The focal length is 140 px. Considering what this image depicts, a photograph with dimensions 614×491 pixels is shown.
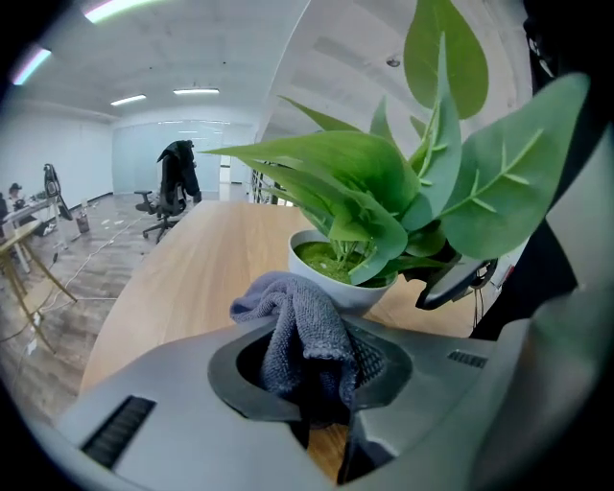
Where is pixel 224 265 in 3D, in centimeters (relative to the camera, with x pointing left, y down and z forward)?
(15.0, 3.9, 24.2)

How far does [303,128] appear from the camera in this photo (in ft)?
15.924

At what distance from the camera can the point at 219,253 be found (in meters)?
0.267

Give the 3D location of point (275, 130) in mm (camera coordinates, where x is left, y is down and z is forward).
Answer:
(1318, -4911, 5265)

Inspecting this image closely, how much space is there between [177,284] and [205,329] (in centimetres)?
9.4

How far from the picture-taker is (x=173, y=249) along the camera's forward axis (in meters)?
0.235

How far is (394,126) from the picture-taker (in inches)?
139.52

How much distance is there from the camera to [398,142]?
168.89 inches

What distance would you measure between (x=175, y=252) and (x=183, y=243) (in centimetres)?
4.1

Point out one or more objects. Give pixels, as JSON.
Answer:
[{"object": "bunched grey knitted cloth", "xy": [298, 325]}]

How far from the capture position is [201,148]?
131.40 inches

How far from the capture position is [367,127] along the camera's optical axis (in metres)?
3.994

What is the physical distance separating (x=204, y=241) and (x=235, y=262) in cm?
11.4

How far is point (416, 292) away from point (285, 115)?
6.196m

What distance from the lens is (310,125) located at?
4.595 metres
